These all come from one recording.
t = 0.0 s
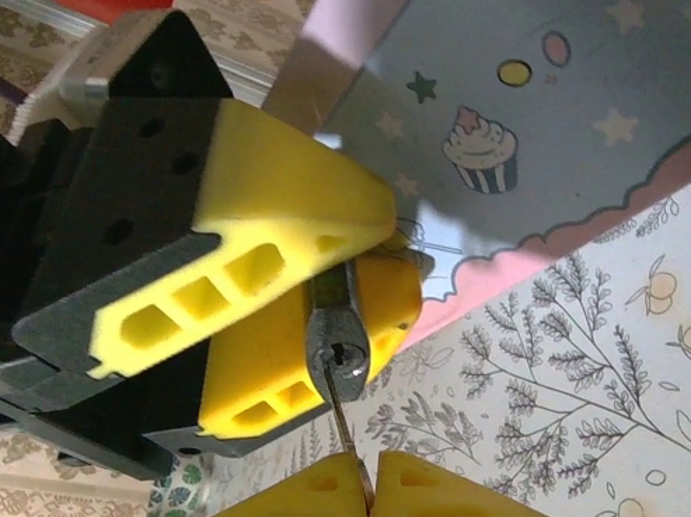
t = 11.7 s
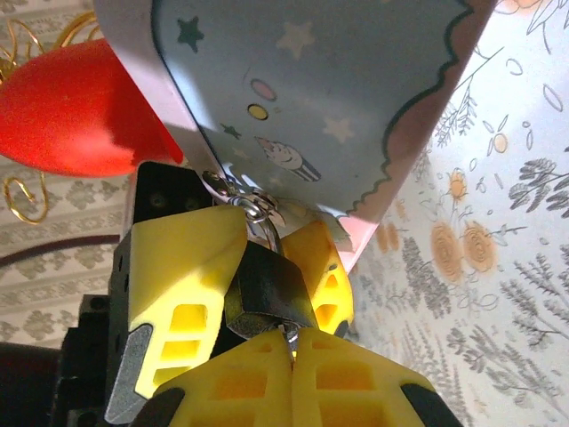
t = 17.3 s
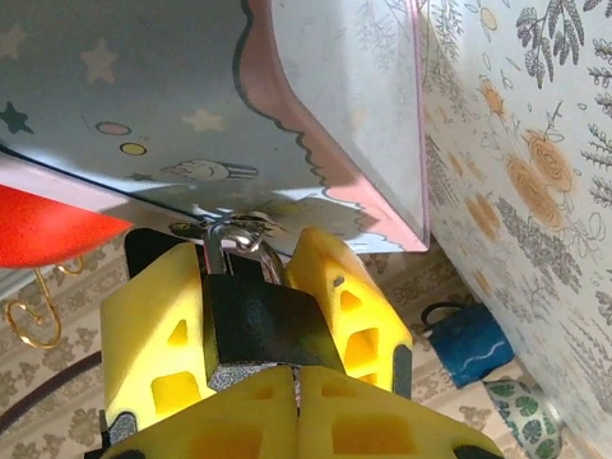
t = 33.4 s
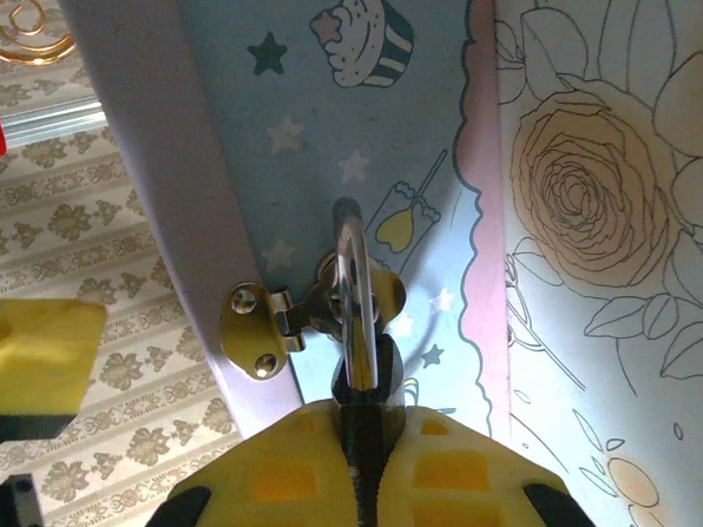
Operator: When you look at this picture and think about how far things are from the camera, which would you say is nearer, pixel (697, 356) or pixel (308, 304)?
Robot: Pixel (697, 356).
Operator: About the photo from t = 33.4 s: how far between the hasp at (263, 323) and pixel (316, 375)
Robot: 2.0 centimetres.
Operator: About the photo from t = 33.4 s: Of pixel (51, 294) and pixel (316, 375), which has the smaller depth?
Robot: Pixel (316, 375).
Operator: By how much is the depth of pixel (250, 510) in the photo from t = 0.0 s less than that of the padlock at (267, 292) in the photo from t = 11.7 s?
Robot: 2.4 centimetres.
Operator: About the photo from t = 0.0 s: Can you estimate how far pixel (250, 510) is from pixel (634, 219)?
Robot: 16.8 centimetres.
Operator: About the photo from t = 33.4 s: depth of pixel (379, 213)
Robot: 9.9 centimetres.
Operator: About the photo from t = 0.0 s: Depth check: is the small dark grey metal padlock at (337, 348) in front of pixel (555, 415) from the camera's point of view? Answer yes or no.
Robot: Yes.
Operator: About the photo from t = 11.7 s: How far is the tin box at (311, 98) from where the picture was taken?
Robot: 6.6 centimetres.
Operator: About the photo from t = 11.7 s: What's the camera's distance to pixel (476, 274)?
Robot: 20.5 centimetres.
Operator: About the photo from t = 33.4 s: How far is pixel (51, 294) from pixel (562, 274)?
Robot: 91.4 centimetres.
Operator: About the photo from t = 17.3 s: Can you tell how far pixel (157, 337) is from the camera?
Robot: 10.8 centimetres.
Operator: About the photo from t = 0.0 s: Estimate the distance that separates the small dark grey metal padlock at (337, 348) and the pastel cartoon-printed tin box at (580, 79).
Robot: 6.7 centimetres.
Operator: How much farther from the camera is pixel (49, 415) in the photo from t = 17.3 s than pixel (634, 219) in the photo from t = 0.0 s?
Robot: 73.8 centimetres.
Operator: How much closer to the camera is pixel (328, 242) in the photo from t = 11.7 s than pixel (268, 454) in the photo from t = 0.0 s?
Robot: 37.0 centimetres.
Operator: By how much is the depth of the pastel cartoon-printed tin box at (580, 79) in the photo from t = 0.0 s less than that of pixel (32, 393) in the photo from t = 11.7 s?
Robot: 7.5 centimetres.
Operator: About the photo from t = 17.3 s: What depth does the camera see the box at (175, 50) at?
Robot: 7.9 centimetres.
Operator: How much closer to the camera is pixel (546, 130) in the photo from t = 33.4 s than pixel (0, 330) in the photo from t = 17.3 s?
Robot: 90.5 centimetres.
